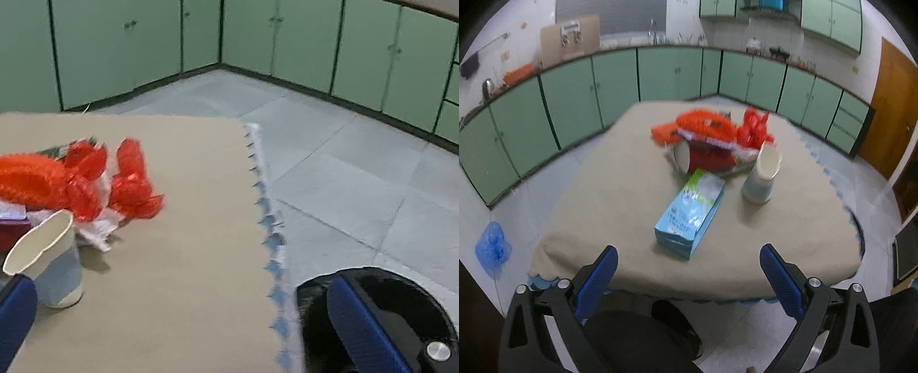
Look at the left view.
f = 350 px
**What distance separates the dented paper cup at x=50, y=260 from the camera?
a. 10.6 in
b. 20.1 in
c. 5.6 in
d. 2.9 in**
a

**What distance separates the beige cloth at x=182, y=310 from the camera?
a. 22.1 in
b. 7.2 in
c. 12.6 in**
c

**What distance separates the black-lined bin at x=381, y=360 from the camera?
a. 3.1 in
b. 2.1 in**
a

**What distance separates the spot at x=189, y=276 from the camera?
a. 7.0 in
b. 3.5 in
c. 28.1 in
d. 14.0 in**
d

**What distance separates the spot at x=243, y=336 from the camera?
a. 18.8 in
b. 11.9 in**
b

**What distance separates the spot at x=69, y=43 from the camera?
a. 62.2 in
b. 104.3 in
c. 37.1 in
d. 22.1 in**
a

